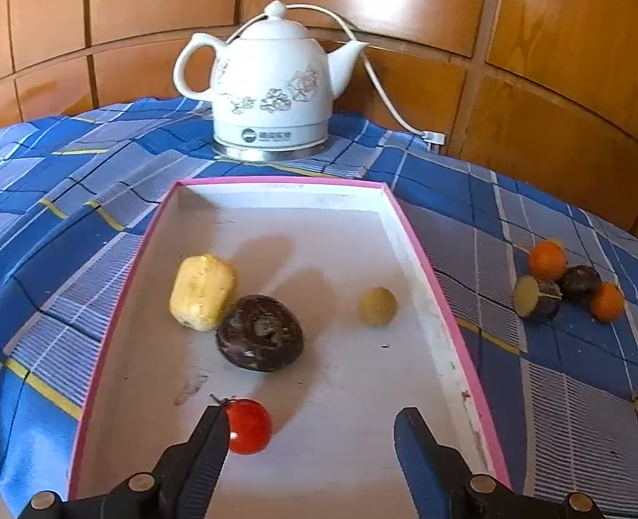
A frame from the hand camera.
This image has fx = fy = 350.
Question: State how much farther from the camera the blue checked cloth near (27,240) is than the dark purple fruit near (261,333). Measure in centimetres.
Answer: 8.5 cm

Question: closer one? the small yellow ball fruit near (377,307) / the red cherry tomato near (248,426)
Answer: The red cherry tomato

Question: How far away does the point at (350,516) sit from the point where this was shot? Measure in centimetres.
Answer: 12.5 cm

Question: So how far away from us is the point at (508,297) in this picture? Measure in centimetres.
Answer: 26.8 cm

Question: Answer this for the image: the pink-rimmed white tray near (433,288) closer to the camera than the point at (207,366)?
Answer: No

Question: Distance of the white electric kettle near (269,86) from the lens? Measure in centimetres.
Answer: 35.4 cm

